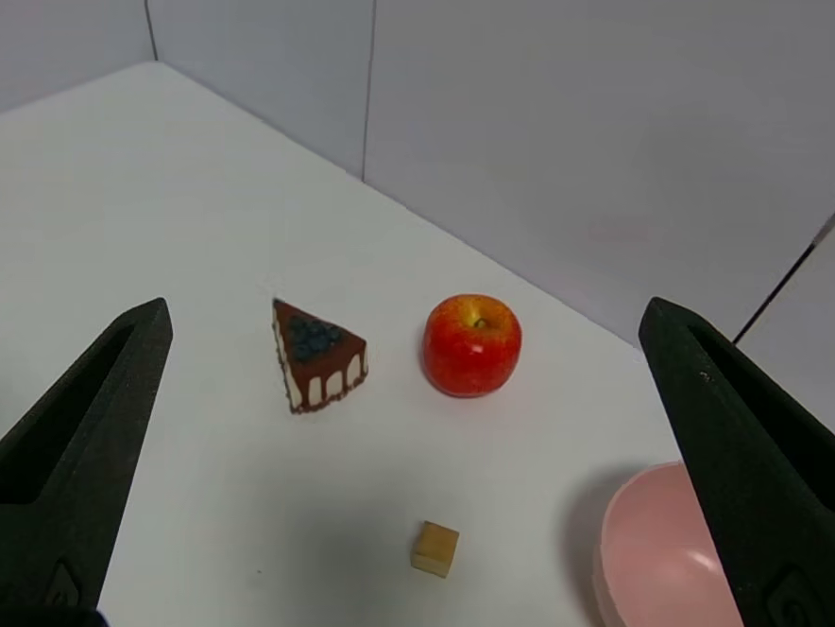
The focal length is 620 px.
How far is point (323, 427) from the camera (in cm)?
48.2
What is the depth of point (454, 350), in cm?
46.4
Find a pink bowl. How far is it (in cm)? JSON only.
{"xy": [667, 603], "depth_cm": 39.7}
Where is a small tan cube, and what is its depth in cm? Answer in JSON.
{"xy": [440, 537], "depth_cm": 40.1}
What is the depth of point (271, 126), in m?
0.762
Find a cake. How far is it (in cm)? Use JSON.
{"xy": [322, 351], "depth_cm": 47.1}
